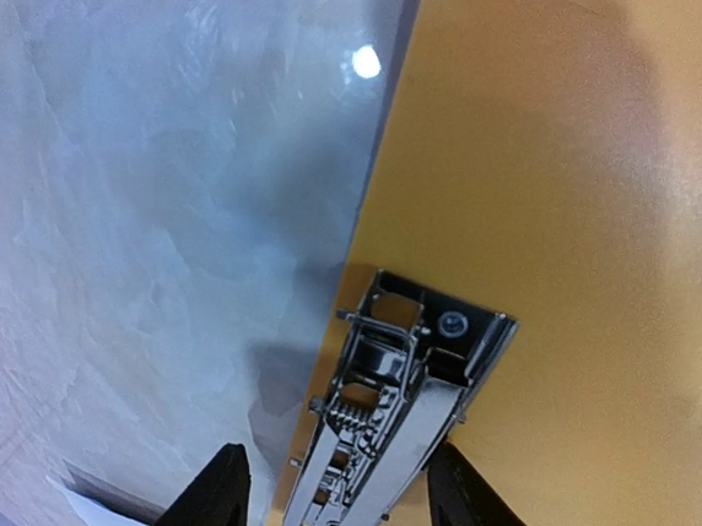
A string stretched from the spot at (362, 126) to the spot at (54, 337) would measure 11.5 centimetres.
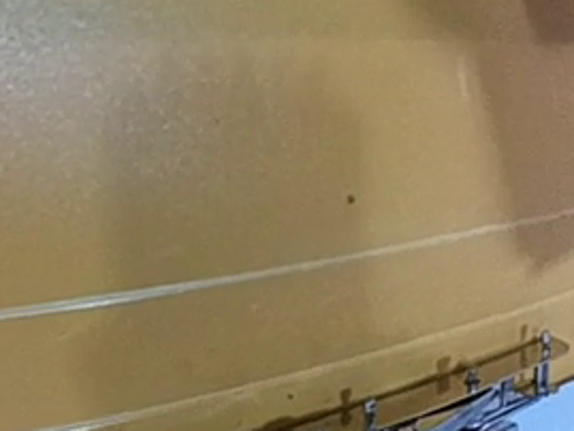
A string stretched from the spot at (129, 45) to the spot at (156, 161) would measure 1.6 centimetres.
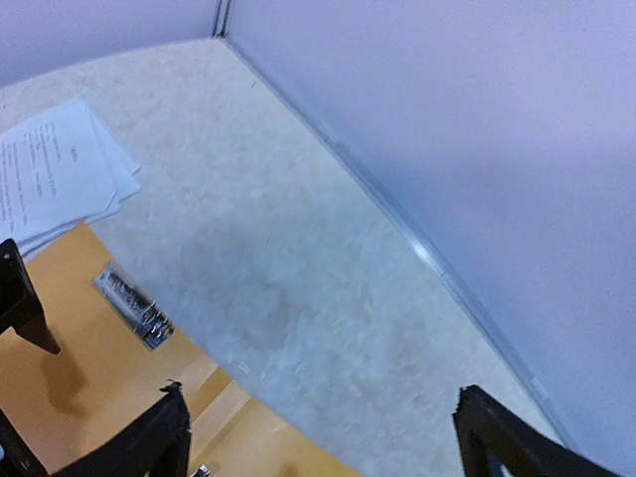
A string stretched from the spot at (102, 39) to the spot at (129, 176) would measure 39.4 centimetres.
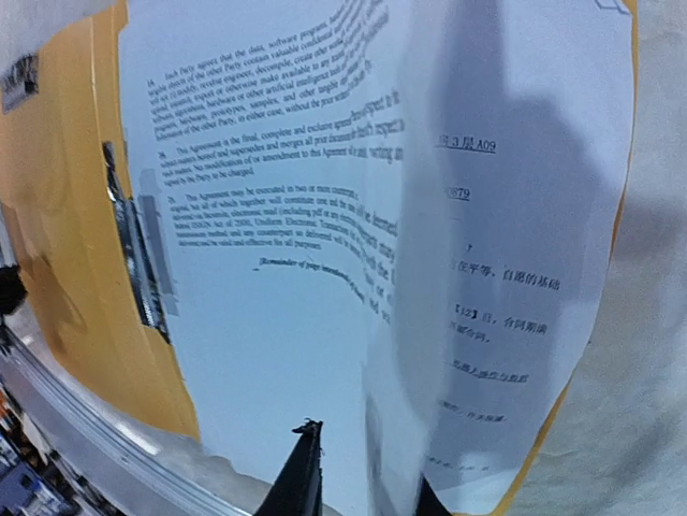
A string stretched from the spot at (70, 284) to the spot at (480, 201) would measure 30.2 centimetres.
